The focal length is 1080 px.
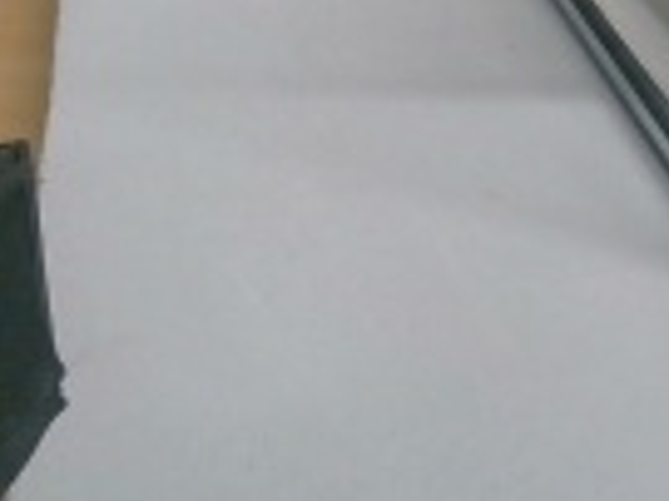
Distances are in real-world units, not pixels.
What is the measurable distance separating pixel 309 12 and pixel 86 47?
0.06 metres

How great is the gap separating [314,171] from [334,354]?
2.24 inches

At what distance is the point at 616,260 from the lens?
0.22m

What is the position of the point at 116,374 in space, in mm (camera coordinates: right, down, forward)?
(-35, 20, 183)

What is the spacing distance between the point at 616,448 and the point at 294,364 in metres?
0.06

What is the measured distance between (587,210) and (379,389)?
74 mm

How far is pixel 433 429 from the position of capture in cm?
17.9

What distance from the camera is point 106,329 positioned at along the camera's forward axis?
192 millimetres

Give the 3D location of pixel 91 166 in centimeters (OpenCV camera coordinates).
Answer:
(-5.0, -1.8, 23.1)

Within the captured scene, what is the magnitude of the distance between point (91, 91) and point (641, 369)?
0.14 meters

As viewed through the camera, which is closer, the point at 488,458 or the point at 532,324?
the point at 488,458

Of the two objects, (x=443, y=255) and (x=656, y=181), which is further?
(x=656, y=181)

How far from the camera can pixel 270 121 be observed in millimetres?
250

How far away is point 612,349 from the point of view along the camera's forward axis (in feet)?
0.65

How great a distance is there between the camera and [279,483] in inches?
6.60

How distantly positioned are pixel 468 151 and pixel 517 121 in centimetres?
2.0

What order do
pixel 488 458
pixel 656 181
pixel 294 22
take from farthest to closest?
pixel 294 22
pixel 656 181
pixel 488 458

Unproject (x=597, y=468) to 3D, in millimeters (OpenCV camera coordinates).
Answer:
(43, 35, 174)

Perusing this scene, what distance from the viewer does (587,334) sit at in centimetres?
20.0

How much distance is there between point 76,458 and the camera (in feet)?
0.56

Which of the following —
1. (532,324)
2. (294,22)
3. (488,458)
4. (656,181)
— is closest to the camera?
(488,458)

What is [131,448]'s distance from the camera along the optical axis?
0.17 m
